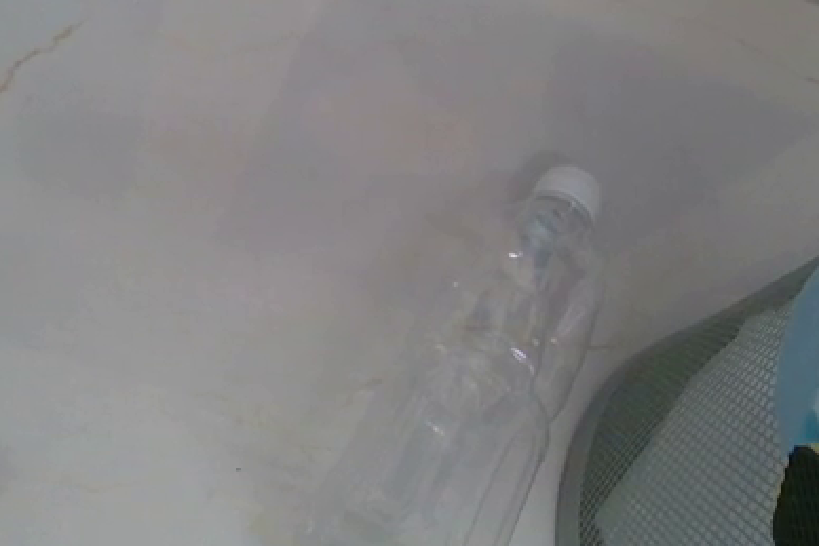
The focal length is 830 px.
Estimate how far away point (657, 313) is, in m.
0.380
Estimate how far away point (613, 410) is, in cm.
33.0
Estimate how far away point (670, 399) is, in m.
0.294
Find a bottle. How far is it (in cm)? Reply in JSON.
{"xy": [400, 544], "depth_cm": 29.4}
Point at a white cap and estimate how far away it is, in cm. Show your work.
Location: (568, 182)
Opposite edges: (543, 174), (600, 201)
Apparent span = sqrt((600 - 543)**2 + (201 - 174)**2) = 63 px
Actual span ~ 2.7 cm
Depth = focal length * actual span / apparent span = 830 * 2.7 / 63 = 35.6 cm
